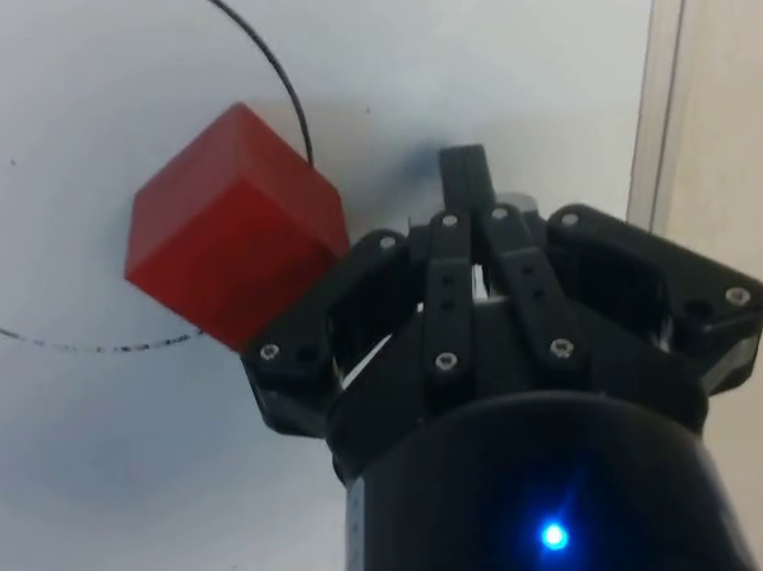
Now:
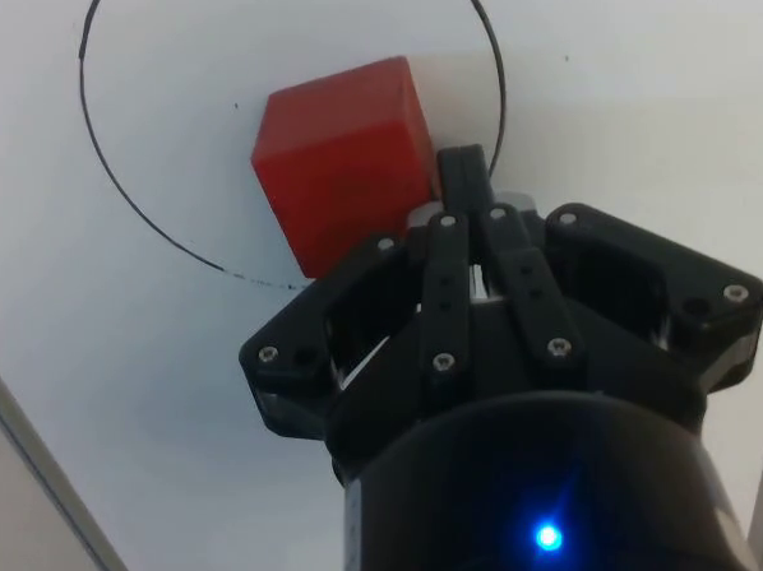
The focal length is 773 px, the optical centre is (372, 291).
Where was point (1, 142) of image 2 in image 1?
out of view
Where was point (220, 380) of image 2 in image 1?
[27, 453]
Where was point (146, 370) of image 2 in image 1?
out of view
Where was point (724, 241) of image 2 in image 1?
hidden
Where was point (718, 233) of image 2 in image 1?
hidden
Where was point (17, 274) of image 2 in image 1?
out of view
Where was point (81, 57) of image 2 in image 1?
out of view
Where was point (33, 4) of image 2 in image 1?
out of view
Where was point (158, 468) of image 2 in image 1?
out of view
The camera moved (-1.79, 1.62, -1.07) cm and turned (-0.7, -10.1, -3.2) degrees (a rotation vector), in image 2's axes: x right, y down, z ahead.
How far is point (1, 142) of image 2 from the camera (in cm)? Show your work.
Same point in image 1: out of view, so can't triangulate
Depth ≈ 29.0 cm
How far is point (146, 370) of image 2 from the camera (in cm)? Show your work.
Same point in image 1: out of view, so can't triangulate
Depth ≈ 36.4 cm
